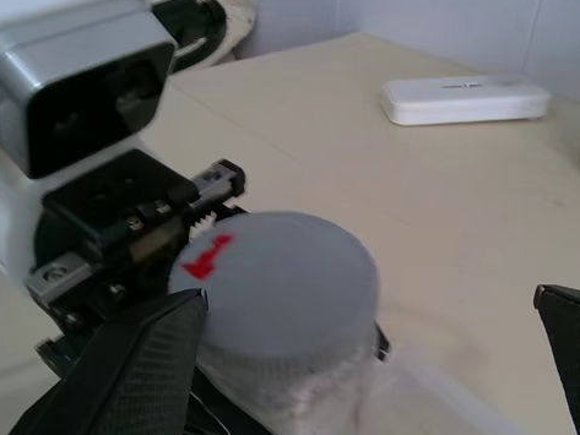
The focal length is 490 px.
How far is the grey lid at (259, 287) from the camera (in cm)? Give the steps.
Real span ~ 5.1 cm
Opposite edges: (169, 287), (377, 287)
Span in the image = 377 - 169 = 208 px
Distance = focal length * real span / span in the image = 490 * 5.1 / 208 = 12.0 cm
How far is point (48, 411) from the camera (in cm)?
6.0
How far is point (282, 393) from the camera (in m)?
0.111
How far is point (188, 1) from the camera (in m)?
0.136
